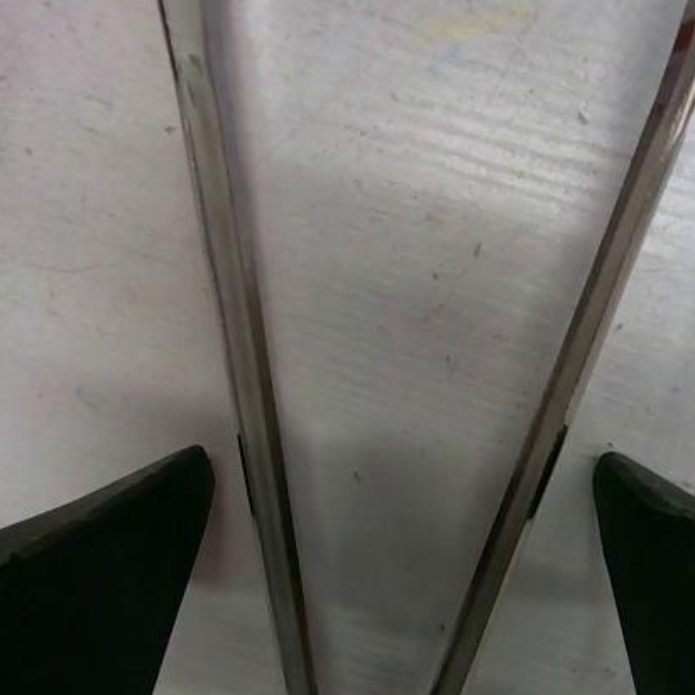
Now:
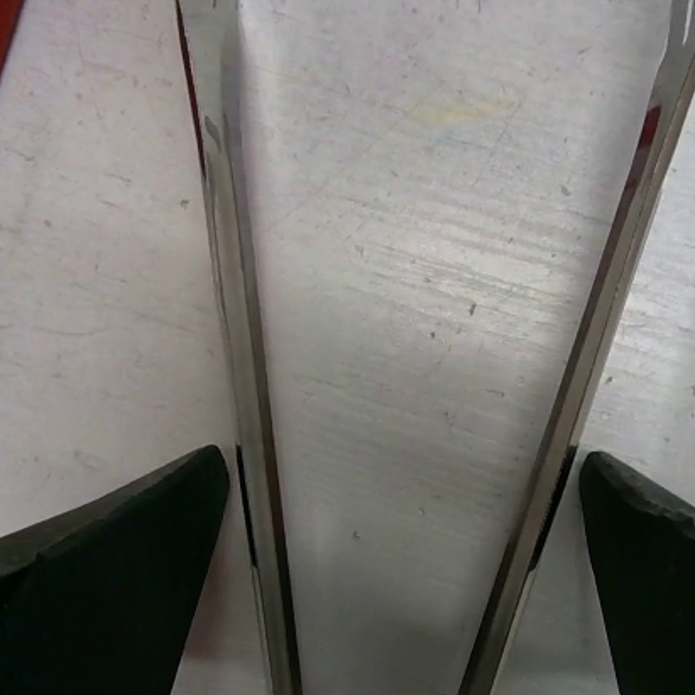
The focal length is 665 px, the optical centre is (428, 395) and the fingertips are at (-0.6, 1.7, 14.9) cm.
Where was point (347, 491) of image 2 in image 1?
[347, 433]
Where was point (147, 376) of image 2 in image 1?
[141, 314]
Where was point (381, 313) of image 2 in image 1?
[381, 253]
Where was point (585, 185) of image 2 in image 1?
[605, 112]
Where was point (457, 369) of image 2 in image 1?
[460, 313]
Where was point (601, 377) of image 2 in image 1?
[608, 331]
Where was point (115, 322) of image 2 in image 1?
[106, 258]
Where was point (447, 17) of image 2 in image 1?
out of view
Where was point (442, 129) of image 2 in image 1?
[448, 45]
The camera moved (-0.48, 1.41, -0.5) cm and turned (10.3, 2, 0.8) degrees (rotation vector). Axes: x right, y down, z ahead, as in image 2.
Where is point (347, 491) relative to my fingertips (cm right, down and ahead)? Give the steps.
Match in image 1: (347, 433)
Lens distortion: small
With the camera's turn undone = (347, 433) rotated by (-10.3, -2, -0.8) degrees = (322, 557)
Shift in y = 557 - 491 = 66 px
Pixels from centre = 557 - 395 = 162 px
Depth = (focal length × move down - pixels from centre × move ahead) / shift = (665 × 1.41 - 162 × (-0.5)) / 66 = (937.65 - (-81)) / 66 = 1018.65 / 66 = 15.4 cm
Right of the camera = (x - centre x) × depth / focal length = (347 - 428) × 15.4 / 665 = -1.9 cm
Down from the camera = (y - centre y) × depth / focal length = (491 - 395) × 15.4 / 665 = 2.2 cm
From the fingertips = (right, down, depth) - fingertips = (-1.9, 2.2, 15.4) - (-0.6, 1.7, 14.9) = (-1.3, 0.5, 0.5) cm
Would closing now pinch that exact spot? yes
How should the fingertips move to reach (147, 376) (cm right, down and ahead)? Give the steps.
Match in image 1: (141, 314)
Lens distortion: small
With the camera's turn undone = (141, 314) rotated by (-10.3, -2, -0.8) degrees = (114, 438)
Shift in y = 438 - 376 = 62 px
Pixels from centre = 438 - 395 = 43 px
Depth = (focal length × move down - pixels from centre × move ahead) / shift = (665 × 1.41 - 43 × (-0.5)) / 62 = (937.65 - (-21.5)) / 62 = 959.15 / 62 = 15.5 cm
Right of the camera = (x - centre x) × depth / focal length = (147 - 428) × 15.5 / 665 = -6.5 cm
Down from the camera = (y - centre y) × depth / focal length = (376 - 395) × 15.5 / 665 = -0.4 cm
From the fingertips = (right, down, depth) - fingertips = (-6.5, -0.4, 15.5) - (-0.6, 1.7, 14.9) = (-5.9, -2.1, 0.6) cm
Would closing now pinch that exact spot? no
